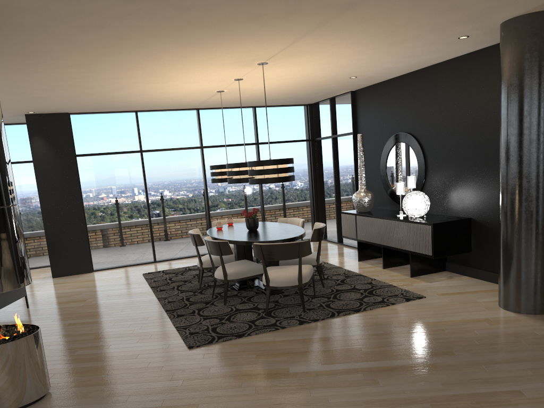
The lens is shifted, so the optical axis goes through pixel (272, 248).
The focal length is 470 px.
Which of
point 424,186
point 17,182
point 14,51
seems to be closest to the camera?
point 14,51

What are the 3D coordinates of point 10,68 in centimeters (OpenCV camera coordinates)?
(-253, -175, 455)

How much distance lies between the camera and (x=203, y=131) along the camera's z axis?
8.72m

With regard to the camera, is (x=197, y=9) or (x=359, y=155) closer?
(x=197, y=9)

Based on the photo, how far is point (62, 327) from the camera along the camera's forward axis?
532 centimetres

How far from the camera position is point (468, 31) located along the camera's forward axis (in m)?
4.53

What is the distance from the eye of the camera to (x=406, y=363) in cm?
371

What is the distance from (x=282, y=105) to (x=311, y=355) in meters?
6.33

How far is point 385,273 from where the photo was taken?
21.5 feet

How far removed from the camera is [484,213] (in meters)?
5.68

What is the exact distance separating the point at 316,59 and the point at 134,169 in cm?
438

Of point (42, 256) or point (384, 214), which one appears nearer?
point (384, 214)

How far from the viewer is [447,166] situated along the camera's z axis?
6142 millimetres

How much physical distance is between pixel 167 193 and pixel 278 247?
171 inches

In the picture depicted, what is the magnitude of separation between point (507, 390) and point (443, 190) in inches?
143

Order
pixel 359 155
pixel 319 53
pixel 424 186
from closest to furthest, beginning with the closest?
1. pixel 319 53
2. pixel 424 186
3. pixel 359 155

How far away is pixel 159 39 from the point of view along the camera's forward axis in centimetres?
396

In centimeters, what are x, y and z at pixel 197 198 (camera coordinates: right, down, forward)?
(-140, -95, 886)

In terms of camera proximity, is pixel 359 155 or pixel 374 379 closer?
pixel 374 379

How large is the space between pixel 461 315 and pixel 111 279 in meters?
5.35

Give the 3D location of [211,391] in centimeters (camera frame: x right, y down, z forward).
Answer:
(-45, 106, 350)

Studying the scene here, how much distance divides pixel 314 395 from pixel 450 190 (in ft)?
12.9

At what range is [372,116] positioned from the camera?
7.55 metres
